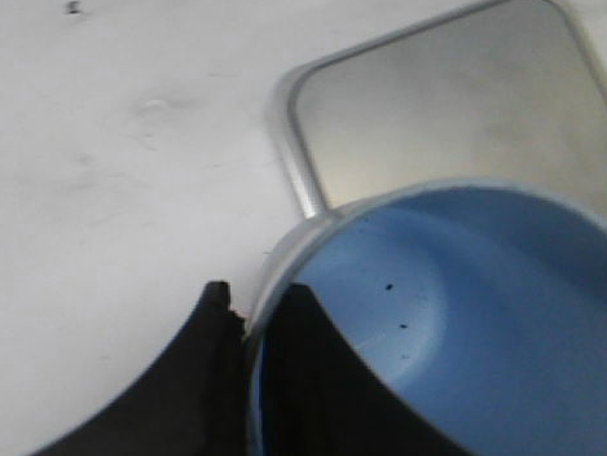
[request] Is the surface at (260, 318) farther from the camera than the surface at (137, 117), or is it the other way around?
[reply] The surface at (137, 117).
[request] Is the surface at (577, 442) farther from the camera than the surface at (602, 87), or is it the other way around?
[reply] The surface at (602, 87).
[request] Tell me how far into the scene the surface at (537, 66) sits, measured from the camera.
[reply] Around 28.5 cm.
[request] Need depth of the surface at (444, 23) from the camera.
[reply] Around 28.4 cm.
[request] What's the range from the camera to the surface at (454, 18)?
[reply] Around 28.6 cm.
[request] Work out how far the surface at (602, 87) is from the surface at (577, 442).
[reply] Around 19.5 cm.
